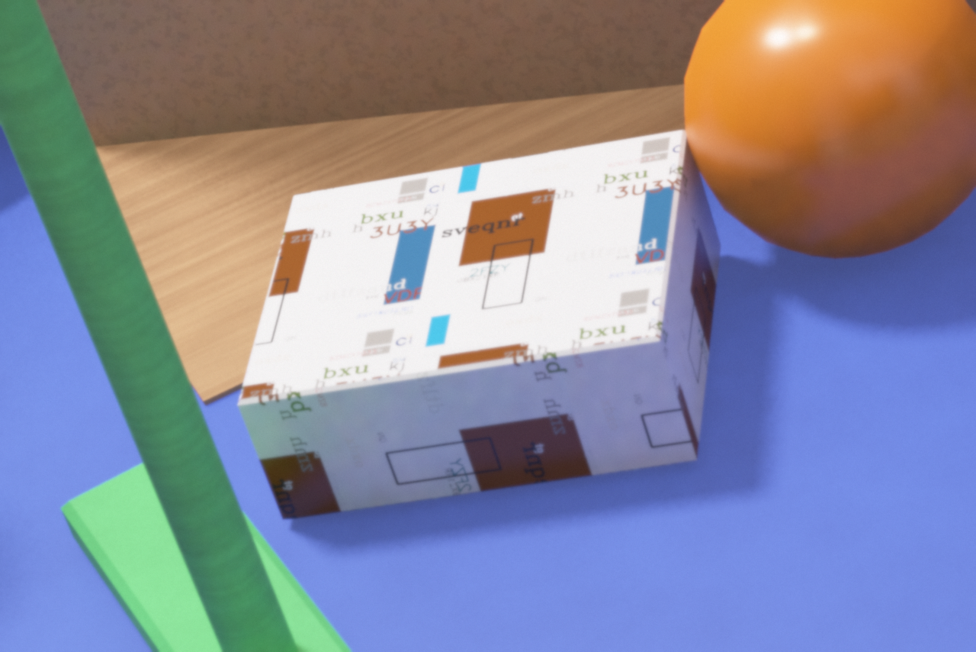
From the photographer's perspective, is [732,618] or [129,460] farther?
[129,460]

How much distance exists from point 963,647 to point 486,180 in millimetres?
164

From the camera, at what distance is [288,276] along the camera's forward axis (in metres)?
0.787

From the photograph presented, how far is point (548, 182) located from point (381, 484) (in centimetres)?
7.5

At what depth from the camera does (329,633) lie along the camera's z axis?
724 millimetres

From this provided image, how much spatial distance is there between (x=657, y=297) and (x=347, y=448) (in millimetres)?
70

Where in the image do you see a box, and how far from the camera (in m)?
(486, 328), 0.753 m

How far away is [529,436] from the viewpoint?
75.3cm

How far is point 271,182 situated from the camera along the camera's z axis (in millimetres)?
881

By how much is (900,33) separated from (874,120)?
0.019m

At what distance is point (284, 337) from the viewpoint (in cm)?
77.0

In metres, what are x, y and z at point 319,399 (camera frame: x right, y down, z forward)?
(-0.033, 0.015, 0.753)

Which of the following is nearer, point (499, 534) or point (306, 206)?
point (499, 534)

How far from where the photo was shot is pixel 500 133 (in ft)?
2.856

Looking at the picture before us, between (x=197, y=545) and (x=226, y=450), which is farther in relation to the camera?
(x=226, y=450)

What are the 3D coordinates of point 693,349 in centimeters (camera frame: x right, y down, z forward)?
(4.1, 0.5, 76.4)

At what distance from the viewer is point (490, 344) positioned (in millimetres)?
748

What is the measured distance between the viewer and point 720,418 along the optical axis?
0.764m
